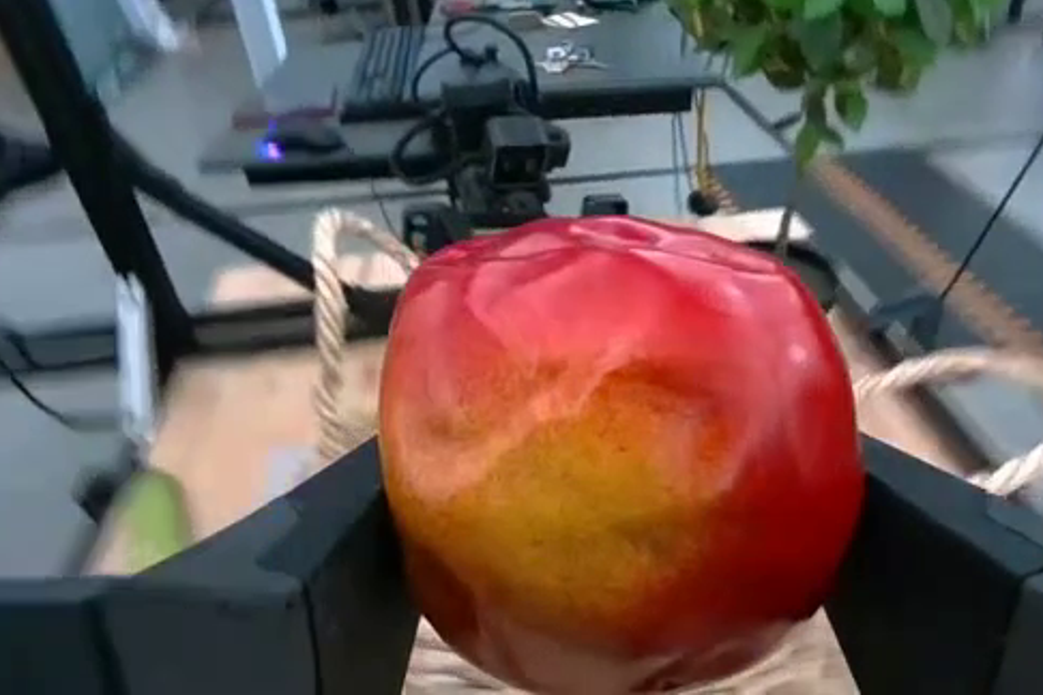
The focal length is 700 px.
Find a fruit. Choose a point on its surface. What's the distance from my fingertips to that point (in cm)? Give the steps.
Where the fingertips would meet: at (621, 433), depth: about 10.9 cm
Fruit: at (625, 477), depth: about 6.8 cm
Ahead = object depth - fingertip depth = 6.8 - 10.9 = -4.1 cm
Right of the fingertips: about -0.4 cm
Down from the fingertips: about -0.3 cm
Total distance = sqrt(ahead^2 + right^2 + down^2) = sqrt((-4.1)^2 + (-0.4)^2 + (-0.3)^2) = 4.1 cm
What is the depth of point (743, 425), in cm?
7.0
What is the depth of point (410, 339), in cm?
7.9
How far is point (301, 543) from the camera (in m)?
0.064
